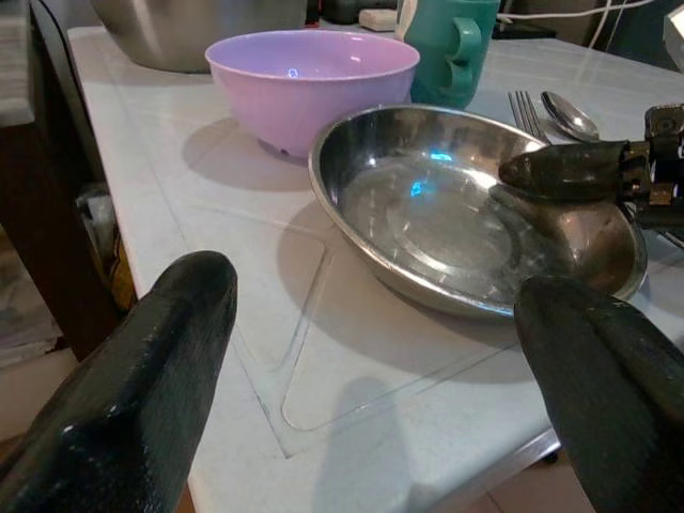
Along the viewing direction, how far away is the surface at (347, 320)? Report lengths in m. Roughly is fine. 0.18 m
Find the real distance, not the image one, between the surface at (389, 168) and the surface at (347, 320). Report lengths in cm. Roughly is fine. 11 cm
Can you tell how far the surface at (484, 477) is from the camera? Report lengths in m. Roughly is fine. 0.14 m
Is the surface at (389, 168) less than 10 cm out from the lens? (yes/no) No
